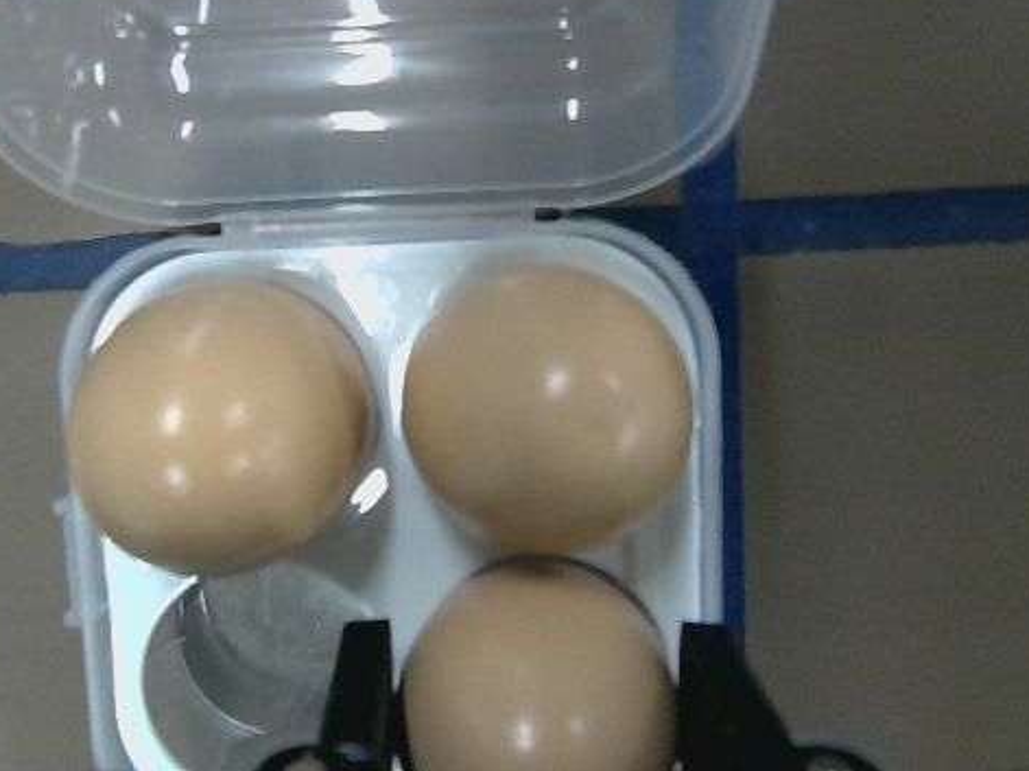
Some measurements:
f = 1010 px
[request] What is the distance between the camera and the egg tray?
[reply] 18.2 cm
[request] What is the distance between the camera and the brown egg near (219,407)?
[reply] 13.2 cm
[request] will need to grip the brown egg near (219,407), how wide is it
[reply] 4.2 cm
